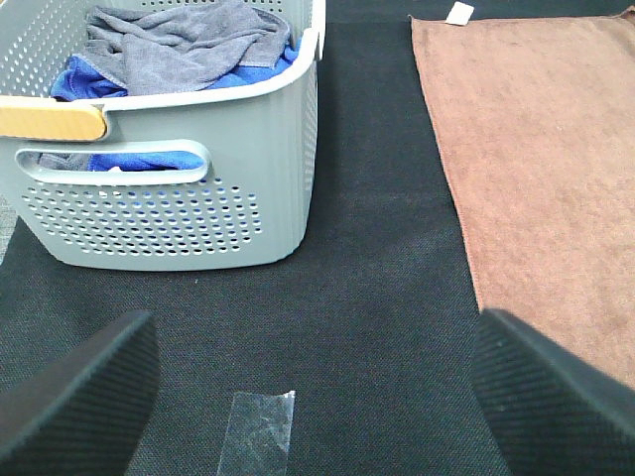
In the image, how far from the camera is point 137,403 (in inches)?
4.21

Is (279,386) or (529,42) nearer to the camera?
(279,386)

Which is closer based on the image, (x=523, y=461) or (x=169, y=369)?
(x=523, y=461)

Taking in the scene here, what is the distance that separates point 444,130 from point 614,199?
177 mm

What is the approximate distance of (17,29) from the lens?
0.426 metres

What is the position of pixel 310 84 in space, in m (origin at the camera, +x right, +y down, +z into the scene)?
(-0.004, -0.089, 0.333)

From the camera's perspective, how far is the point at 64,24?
1.645ft

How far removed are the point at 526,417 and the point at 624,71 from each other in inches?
25.08

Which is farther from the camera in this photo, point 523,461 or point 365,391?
point 365,391

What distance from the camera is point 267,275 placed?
0.423m

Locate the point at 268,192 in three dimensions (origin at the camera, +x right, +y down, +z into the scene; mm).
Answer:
(-34, -17, 353)

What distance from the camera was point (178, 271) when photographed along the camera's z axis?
427mm

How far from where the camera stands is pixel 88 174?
32.6 cm

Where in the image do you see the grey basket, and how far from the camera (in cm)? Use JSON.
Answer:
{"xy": [180, 189], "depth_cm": 33.6}

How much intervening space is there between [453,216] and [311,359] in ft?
0.631

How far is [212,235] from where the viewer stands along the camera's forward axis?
382 mm

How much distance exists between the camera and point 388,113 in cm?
56.1

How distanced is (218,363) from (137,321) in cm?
28.3
